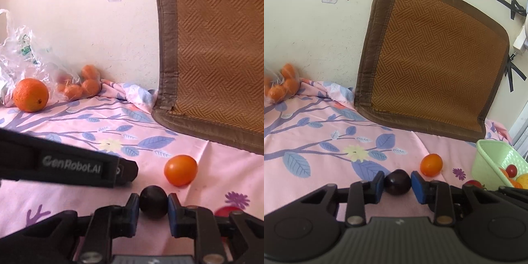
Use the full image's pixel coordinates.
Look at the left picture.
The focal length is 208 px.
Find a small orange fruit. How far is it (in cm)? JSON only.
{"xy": [181, 169], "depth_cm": 18.6}
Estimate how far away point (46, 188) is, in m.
0.181
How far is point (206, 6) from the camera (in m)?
0.270
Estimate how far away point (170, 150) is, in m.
0.253
